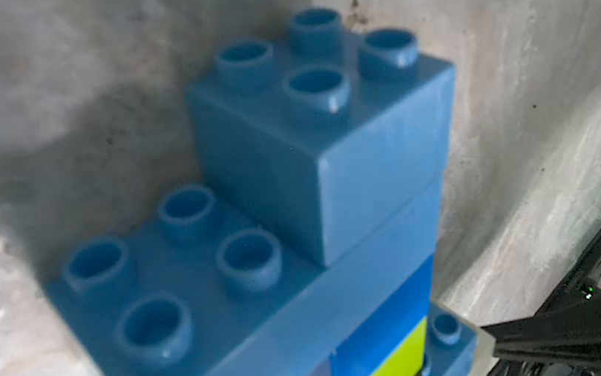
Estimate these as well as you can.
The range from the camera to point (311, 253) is 0.07 meters.
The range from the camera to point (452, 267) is 0.21 meters.
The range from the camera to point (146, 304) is 0.07 meters.
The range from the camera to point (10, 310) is 0.08 meters.
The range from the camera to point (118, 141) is 0.08 meters.
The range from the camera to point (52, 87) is 0.07 meters.
